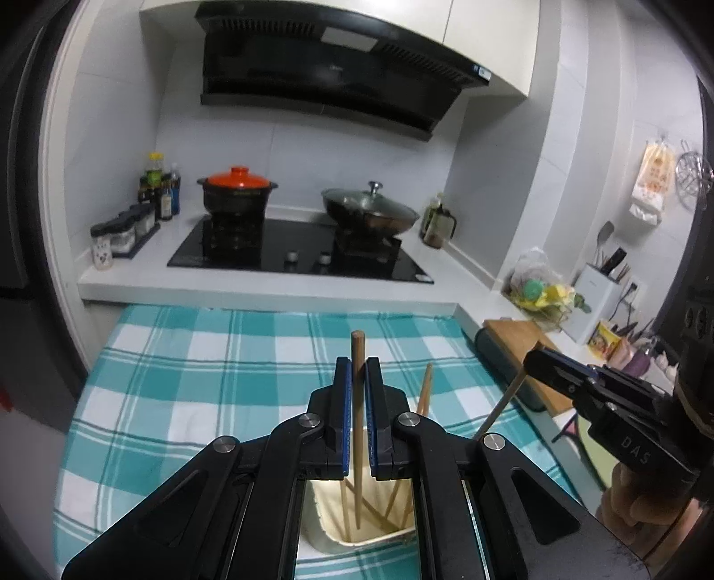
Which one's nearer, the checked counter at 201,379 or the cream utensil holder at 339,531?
cream utensil holder
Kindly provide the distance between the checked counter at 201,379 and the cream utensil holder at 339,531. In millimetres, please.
326
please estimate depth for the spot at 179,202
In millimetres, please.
865
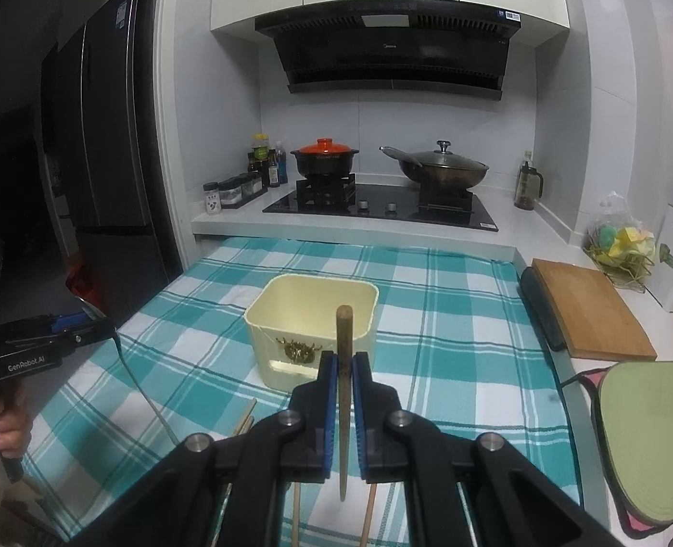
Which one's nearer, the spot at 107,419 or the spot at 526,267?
spot at 107,419
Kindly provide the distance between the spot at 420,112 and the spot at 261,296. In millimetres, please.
1082
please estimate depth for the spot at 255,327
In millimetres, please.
349
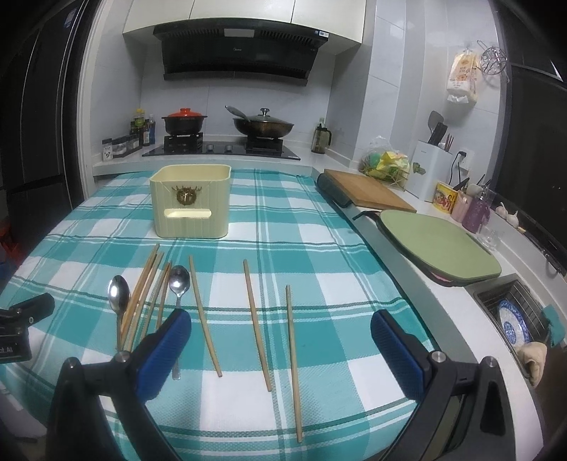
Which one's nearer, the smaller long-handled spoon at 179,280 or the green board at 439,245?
smaller long-handled spoon
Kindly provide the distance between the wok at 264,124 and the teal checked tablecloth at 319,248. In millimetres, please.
744
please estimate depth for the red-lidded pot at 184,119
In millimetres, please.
867
